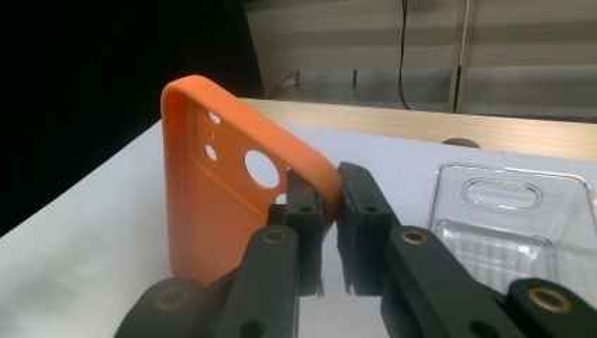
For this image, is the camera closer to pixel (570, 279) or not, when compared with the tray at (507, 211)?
yes
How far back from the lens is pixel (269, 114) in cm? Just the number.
58.6
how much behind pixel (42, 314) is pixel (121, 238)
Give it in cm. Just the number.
6.2
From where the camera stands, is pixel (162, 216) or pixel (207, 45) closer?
pixel (162, 216)
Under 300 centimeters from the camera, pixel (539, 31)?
yes
